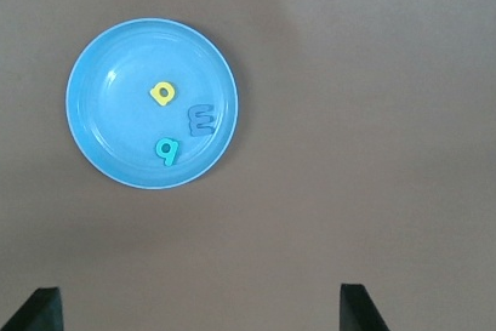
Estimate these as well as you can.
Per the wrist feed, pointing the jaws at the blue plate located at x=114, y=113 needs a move up.
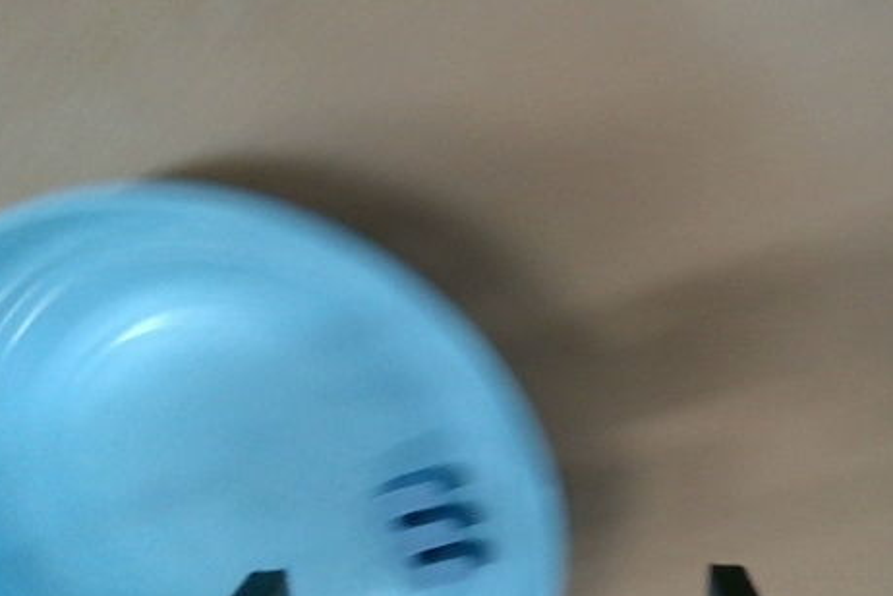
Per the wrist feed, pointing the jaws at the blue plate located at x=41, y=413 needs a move up.
